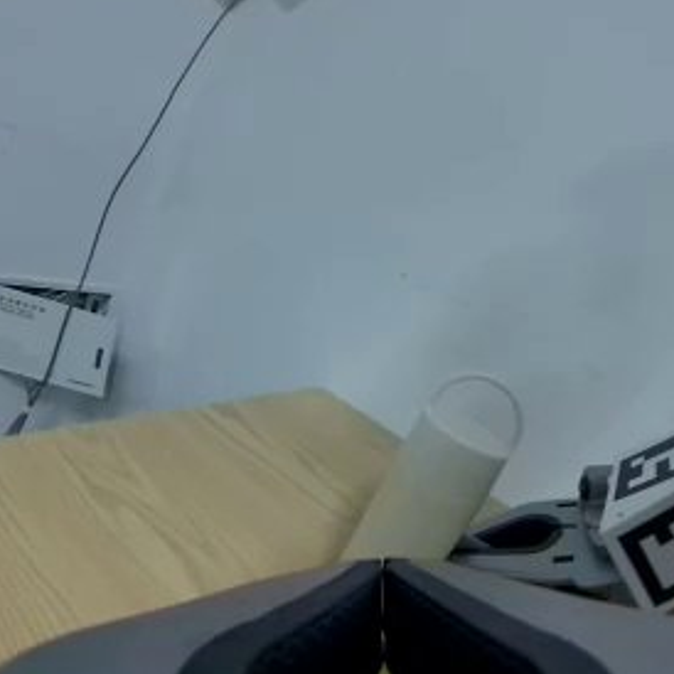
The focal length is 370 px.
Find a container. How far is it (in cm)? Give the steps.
Position in the image: (436, 468)
Edges: (396, 457), (484, 505)
Apparent size = sqrt((484 - 396)**2 + (505 - 457)**2) = 100 px
Physical size ~ 5.8 cm
Distance from the camera = focal length * physical size / apparent size = 370 * 5.8 / 100 = 21.5 cm
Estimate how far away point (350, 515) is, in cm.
37.4
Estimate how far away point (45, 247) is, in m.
0.610
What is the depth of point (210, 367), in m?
0.828
